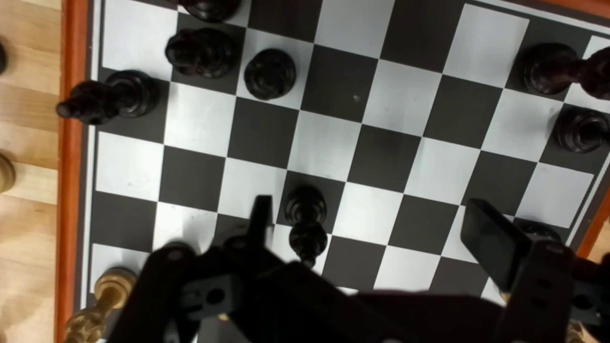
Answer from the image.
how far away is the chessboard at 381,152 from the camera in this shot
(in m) 0.222 metres
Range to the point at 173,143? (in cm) 21.9 centimetres
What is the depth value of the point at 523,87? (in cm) 21.1 centimetres
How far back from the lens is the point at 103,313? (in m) 0.215 metres
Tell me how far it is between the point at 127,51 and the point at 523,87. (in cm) 23.6 centimetres
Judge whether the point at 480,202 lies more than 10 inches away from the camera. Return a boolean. false
